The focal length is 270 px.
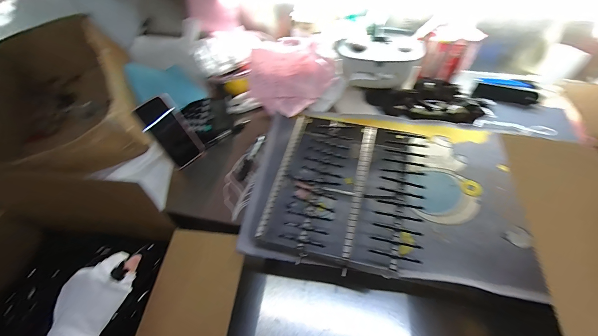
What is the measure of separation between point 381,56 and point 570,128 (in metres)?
0.49

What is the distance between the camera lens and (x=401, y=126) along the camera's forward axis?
66.9 centimetres

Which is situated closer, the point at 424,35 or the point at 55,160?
the point at 55,160

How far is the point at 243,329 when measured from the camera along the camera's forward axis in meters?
0.57

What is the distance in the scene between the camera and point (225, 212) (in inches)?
22.43

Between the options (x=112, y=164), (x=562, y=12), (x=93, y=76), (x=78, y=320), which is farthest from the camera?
(x=93, y=76)

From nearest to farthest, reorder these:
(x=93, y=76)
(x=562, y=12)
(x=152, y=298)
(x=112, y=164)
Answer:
1. (x=152, y=298)
2. (x=112, y=164)
3. (x=562, y=12)
4. (x=93, y=76)

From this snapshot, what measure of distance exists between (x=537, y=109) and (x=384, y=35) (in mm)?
441

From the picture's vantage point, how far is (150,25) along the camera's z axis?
90.6 centimetres

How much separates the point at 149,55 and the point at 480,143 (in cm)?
99.9

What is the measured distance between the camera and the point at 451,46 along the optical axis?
0.69m

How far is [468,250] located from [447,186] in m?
0.13

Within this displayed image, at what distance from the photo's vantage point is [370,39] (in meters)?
0.73

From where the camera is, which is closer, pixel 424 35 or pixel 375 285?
pixel 375 285

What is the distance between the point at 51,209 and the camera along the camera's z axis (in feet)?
2.08

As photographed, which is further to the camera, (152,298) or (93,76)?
(93,76)

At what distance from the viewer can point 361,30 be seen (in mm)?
743

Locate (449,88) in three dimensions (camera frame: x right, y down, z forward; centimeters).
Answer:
(39.6, -20.9, 71.4)

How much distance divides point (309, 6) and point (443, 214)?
0.62m

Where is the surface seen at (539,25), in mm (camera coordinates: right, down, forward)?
(611, -362, 688)

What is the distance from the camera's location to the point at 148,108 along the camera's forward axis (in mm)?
572

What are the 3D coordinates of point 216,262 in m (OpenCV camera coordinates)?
(-0.164, 0.188, 0.542)

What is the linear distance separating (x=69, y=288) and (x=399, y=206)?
52.3cm
